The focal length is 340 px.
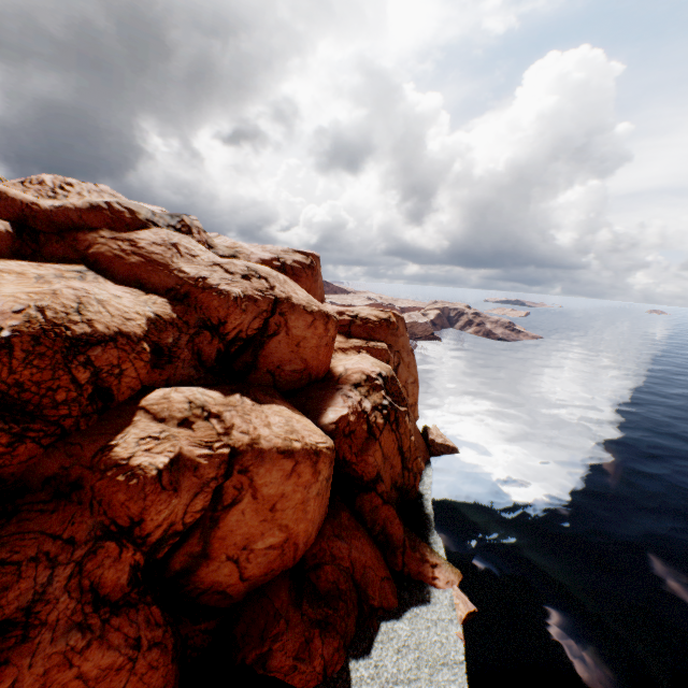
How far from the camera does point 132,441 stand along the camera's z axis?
19750mm

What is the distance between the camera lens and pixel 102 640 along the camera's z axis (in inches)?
651

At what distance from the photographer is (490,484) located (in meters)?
45.2

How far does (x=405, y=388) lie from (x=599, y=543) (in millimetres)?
30392

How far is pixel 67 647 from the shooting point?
15.5 metres

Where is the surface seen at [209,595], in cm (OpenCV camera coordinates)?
(-895, 1665, 2281)

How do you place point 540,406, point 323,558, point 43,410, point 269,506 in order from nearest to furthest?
point 43,410
point 269,506
point 323,558
point 540,406

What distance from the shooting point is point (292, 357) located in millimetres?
35219

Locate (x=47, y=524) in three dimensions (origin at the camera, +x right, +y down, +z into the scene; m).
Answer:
(-14.39, 8.75, 16.72)

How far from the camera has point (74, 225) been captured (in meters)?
28.9

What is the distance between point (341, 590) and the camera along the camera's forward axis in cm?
2431

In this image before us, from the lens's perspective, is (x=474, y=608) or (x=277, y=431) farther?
(x=474, y=608)

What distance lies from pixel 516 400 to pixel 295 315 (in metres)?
60.8

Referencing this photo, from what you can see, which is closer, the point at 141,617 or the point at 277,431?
the point at 141,617

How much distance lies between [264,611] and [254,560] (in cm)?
314

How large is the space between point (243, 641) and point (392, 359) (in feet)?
126

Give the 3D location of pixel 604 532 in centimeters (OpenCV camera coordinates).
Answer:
(2863, 2072, 3778)

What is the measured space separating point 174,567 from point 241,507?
5.02 metres

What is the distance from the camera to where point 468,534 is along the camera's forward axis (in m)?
36.4

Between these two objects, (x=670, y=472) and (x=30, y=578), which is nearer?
(x=30, y=578)

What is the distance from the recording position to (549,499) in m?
42.8

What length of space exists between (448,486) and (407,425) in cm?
1221

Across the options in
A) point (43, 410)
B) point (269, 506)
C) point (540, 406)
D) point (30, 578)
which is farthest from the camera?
point (540, 406)
